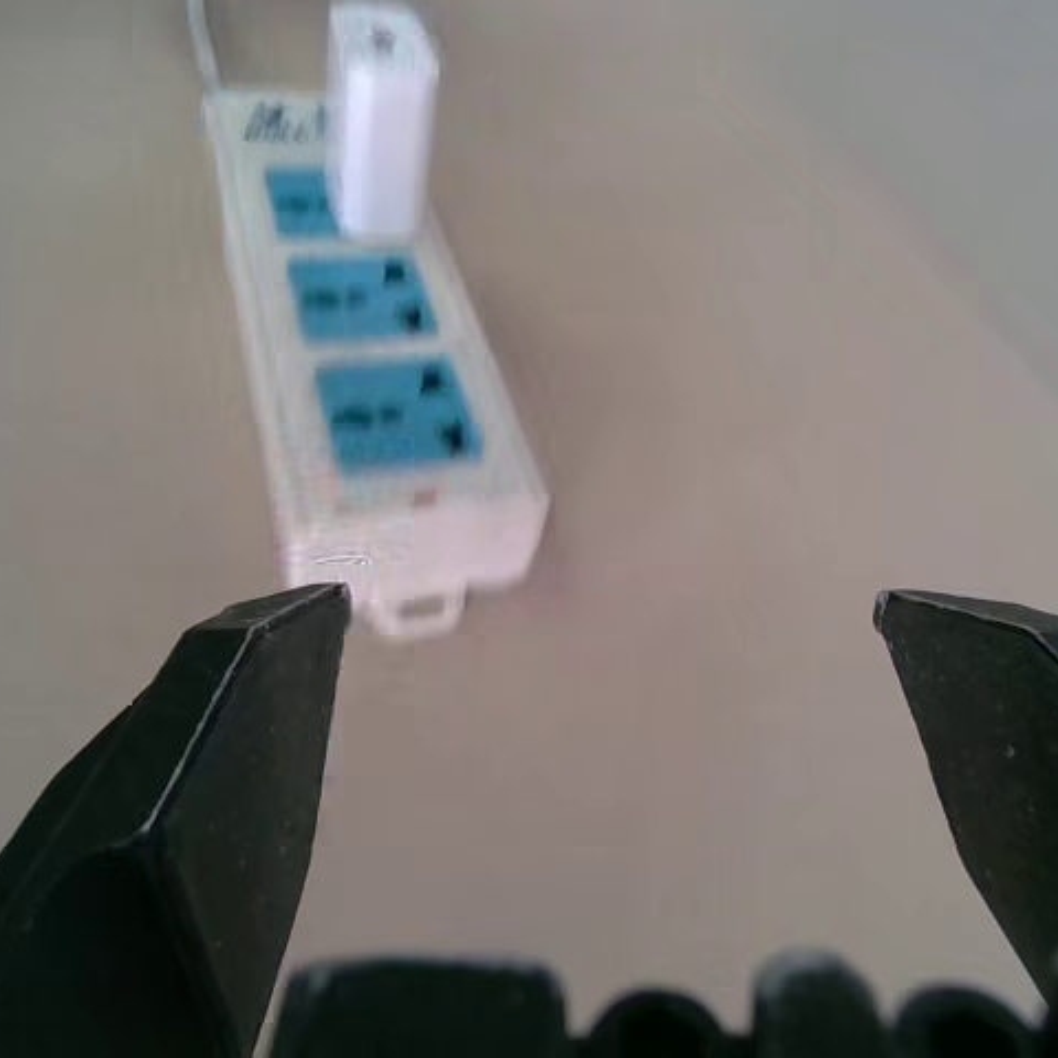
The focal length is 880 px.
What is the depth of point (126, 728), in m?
0.066
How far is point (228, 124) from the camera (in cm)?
26.5
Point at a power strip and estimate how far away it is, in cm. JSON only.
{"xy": [411, 497], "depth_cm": 19.5}
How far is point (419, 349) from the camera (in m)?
0.225
